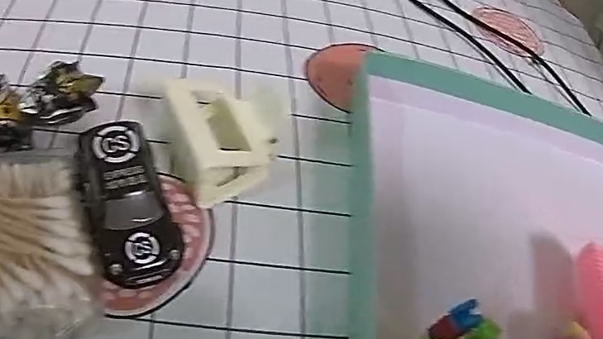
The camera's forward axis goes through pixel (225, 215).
Where is the black toy car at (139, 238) located with respect to the camera? Answer as x, y, z in cm, with axes x right, y up, z forward.
=> (-3.2, -0.3, 18.4)
